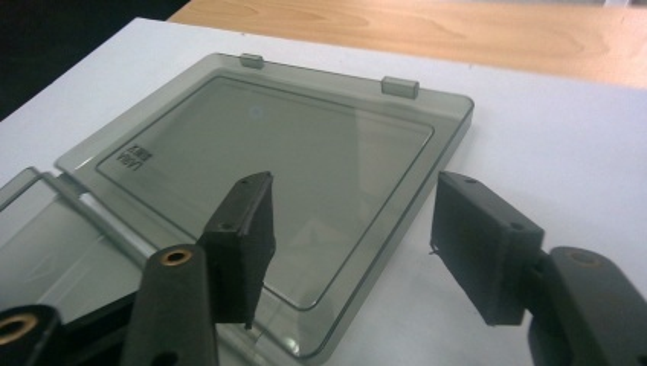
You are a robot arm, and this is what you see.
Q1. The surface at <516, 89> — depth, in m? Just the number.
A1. 0.172

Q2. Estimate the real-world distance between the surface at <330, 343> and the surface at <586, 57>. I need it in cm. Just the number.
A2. 21.9

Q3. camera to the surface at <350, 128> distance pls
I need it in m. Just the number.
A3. 0.189

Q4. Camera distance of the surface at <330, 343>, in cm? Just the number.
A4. 12.5

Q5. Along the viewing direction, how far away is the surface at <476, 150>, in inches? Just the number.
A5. 6.2

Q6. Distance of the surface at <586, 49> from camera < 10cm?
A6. no

